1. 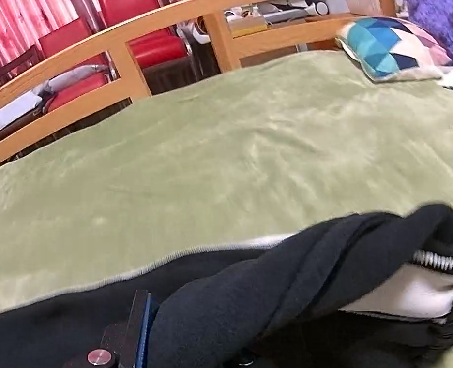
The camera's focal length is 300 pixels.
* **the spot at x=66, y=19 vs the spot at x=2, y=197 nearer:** spot at x=2, y=197
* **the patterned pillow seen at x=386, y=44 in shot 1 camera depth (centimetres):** 65.3
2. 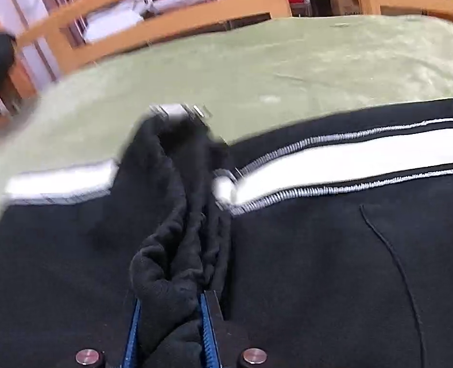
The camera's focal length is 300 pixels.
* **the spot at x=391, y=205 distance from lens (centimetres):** 17.6
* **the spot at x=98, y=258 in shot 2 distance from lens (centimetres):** 19.3
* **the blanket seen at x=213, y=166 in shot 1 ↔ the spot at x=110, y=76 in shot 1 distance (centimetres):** 126.6
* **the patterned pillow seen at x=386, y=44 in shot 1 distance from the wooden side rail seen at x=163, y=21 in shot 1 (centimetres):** 59.6
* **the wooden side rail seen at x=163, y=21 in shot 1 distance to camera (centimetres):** 72.2
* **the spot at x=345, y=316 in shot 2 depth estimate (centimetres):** 12.7
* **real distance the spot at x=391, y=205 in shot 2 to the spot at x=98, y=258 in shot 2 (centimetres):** 20.4
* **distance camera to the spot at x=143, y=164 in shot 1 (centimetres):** 55.9
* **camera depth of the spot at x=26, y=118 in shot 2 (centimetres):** 72.0
